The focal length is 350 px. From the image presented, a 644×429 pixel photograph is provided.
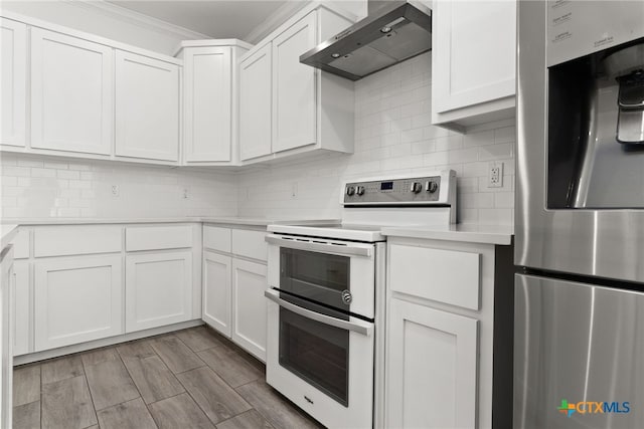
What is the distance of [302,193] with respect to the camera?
9.58ft

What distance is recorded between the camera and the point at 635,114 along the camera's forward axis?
34.0 inches

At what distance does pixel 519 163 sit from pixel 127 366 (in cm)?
253

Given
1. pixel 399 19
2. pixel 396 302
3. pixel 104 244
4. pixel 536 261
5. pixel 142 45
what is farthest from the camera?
pixel 142 45

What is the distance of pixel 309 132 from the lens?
7.70ft

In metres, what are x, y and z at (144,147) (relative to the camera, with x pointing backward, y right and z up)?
(-3.05, -1.53, 0.58)

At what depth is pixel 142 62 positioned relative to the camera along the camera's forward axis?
9.88 feet

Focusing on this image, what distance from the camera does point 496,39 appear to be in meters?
1.35

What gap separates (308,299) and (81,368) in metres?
1.72

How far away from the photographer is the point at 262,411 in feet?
5.94

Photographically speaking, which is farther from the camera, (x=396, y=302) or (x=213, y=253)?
(x=213, y=253)

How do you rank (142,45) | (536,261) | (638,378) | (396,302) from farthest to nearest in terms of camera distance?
(142,45) > (396,302) > (536,261) > (638,378)

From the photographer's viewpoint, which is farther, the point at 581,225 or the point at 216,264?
the point at 216,264

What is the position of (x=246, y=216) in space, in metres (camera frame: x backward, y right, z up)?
(-3.70, -0.79, -0.02)

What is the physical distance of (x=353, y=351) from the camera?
4.80ft

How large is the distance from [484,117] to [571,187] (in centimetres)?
71

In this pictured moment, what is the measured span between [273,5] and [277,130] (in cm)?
125

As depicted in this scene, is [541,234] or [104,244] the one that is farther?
[104,244]

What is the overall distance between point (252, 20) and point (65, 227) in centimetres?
238

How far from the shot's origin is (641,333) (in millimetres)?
743

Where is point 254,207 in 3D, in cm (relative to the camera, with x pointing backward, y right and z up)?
(-358, -69, 7)

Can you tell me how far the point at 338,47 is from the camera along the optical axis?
1916 mm

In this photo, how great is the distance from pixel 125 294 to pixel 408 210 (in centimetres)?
222
